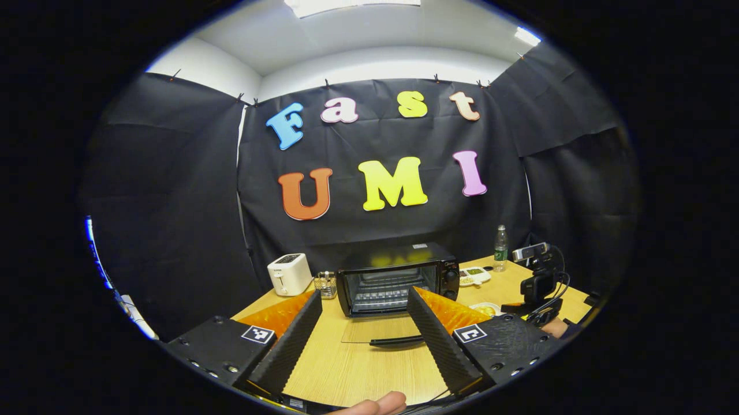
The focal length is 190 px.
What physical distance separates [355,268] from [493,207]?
854 mm

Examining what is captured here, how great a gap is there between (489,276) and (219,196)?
4.099 ft

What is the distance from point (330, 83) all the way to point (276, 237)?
3.627 ft

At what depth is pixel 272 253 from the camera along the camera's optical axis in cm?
87.7

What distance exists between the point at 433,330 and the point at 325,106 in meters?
1.124

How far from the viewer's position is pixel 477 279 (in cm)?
50.9

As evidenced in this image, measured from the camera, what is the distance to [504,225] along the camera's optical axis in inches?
32.36

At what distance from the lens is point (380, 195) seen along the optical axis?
0.866 meters

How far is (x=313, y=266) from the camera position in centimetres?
86.5

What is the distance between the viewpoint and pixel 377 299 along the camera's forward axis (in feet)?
1.576

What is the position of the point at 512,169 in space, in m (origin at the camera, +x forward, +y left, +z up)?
(0.813, -0.868, 0.288)

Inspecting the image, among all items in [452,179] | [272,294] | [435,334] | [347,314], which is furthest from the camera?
[452,179]

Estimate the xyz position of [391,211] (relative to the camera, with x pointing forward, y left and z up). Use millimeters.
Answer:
(861, -117, 3)

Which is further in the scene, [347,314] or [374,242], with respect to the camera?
[374,242]

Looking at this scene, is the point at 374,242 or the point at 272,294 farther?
the point at 374,242

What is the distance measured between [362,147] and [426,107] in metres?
0.491

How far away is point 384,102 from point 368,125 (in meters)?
0.209

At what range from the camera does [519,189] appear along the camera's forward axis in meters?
0.791

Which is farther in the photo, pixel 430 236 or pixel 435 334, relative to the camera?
pixel 430 236

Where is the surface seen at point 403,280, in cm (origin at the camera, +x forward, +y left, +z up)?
(58.0, -12.4, -26.6)

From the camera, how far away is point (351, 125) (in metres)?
0.865

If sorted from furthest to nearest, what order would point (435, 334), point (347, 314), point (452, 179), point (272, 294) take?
point (452, 179) → point (272, 294) → point (347, 314) → point (435, 334)

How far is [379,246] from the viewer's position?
858 mm
